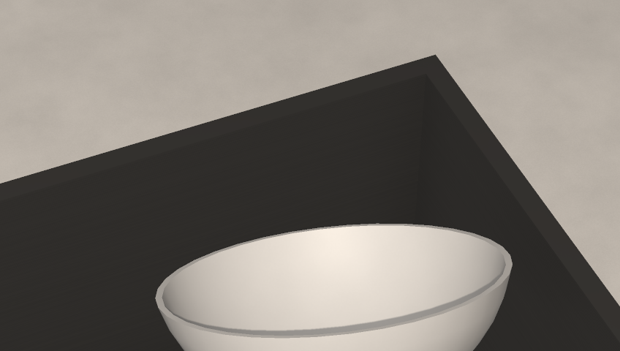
please estimate depth for point (183, 44)
Answer in centimeters. Tell me briefly.
134.6cm or so.
Let me know the depth of point (149, 315). Answer in centimeters. Tell me briefly.
Estimated at 111.3cm.
What's the distance from my viewpoint to point (341, 288)? Answer in centimeters. Answer in a sentence.
It's roughly 104.3cm from the lens.
Depth-wise, point (489, 107) or point (112, 207): which comes first? Answer in a sentence.
It's point (112, 207).
